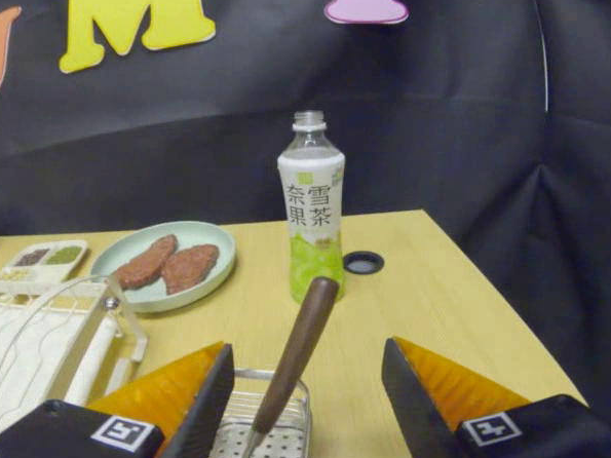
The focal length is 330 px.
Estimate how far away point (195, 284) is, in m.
0.354
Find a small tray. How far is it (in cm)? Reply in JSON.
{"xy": [46, 259], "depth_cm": 42.1}
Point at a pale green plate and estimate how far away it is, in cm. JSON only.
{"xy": [118, 256], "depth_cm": 41.5}
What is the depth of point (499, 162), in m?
0.614
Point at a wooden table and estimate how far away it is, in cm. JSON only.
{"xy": [431, 322], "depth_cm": 29.3}
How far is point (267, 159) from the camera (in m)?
0.594
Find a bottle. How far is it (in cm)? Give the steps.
Location: (311, 210)
Endpoints: (285, 205), (341, 205)
Apparent size = 341 - 285 = 56 px
Physical size ~ 4.8 cm
Distance from the camera = focal length * physical size / apparent size = 330 * 4.8 / 56 = 28.3 cm
